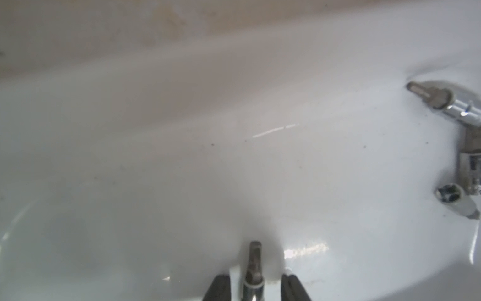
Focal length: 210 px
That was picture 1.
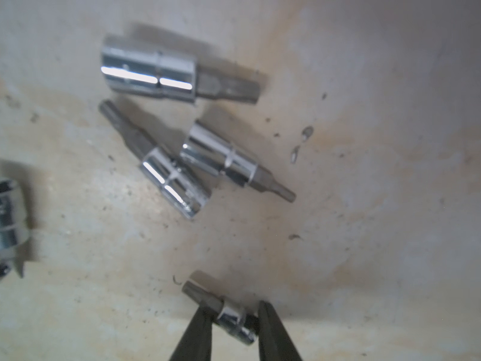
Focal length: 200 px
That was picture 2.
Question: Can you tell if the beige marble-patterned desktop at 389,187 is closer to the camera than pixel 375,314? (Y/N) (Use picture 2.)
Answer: Y

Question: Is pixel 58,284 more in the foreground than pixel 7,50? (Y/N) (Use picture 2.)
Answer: N

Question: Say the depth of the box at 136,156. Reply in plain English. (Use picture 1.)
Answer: Looks like 0.075 m.

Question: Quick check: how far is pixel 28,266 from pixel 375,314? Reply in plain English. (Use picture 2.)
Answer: My estimate is 0.151 m.

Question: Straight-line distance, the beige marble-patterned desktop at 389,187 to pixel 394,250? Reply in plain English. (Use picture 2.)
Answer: roughly 0.027 m

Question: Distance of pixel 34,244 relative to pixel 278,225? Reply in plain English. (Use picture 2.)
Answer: My estimate is 0.093 m.

